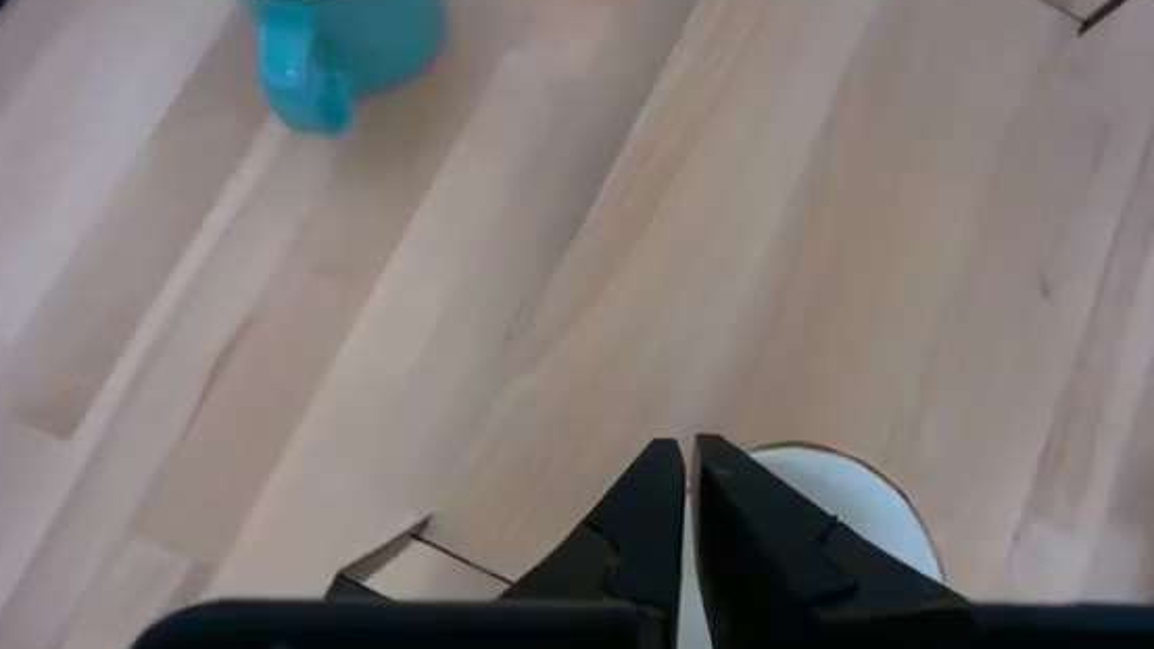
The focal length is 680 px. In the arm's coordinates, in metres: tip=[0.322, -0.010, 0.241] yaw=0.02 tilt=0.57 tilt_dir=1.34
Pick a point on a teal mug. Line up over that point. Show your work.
Teal mug: at (349, 26)
Where the gripper would land: (558, 487)
Offset right in the image ≈ -0.101 m
Offset up in the image ≈ 0.202 m
Image right, in the arm's axes = (cos(yaw), sin(yaw)) = (cos(0.02), sin(0.02)) = (1.000, 0.020)
Image up, in the arm's axes = (-sin(yaw), cos(yaw)) = (-0.020, 1.000)
Move = offset right · image right + offset up · image up = -0.101 · (1.000, 0.020) + 0.202 · (-0.020, 1.000) = (-0.105, 0.200) m
New position = tip + move = (0.322, -0.010) + (-0.105, 0.200) = (0.217, 0.190) m
Distance to move = √((-0.105)² + 0.200²) = 0.226 m
Lined up before the move (within 0.02 m)? 0.226 ≥ 0.02, so no
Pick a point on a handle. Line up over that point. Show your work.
Handle: at (303, 78)
Where the gripper would land: (558, 487)
Offset right in the image ≈ -0.119 m
Offset up in the image ≈ 0.178 m
Image right, in the arm's axes = (cos(yaw), sin(yaw)) = (cos(0.02), sin(0.02)) = (1.000, 0.020)
Image up, in the arm's axes = (-sin(yaw), cos(yaw)) = (-0.020, 1.000)
Move = offset right · image right + offset up · image up = -0.119 · (1.000, 0.020) + 0.178 · (-0.020, 1.000) = (-0.123, 0.176) m
New position = tip + move = (0.322, -0.010) + (-0.123, 0.176) = (0.199, 0.166) m
Distance to move = √((-0.123)² + 0.176²) = 0.215 m
Lined up before the move (within 0.02 m)? 0.215 ≥ 0.02, so no
